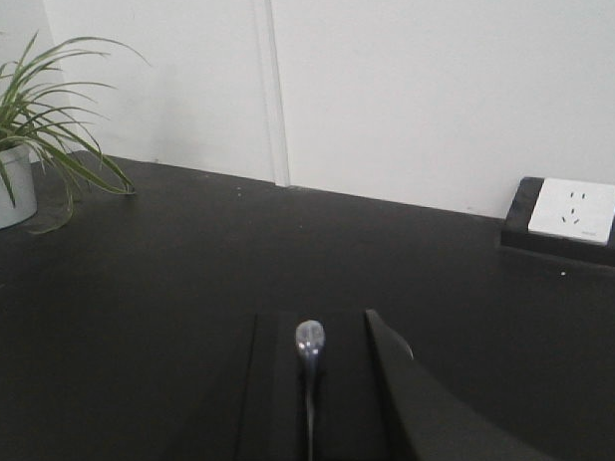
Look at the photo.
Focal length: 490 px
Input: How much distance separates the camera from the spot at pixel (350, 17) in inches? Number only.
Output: 29.1
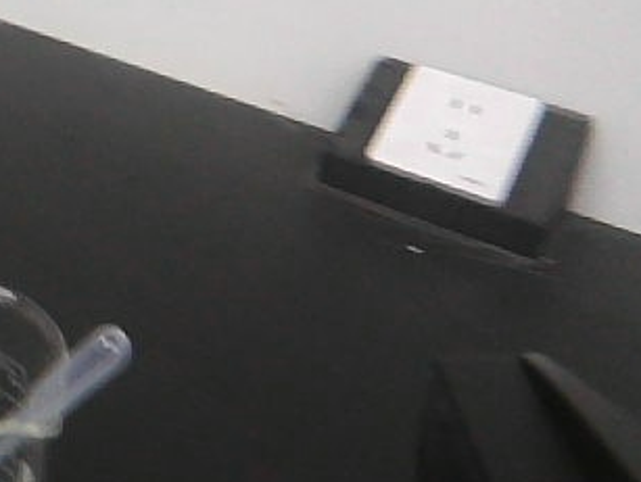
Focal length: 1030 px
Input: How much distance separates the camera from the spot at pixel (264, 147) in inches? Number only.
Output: 28.4
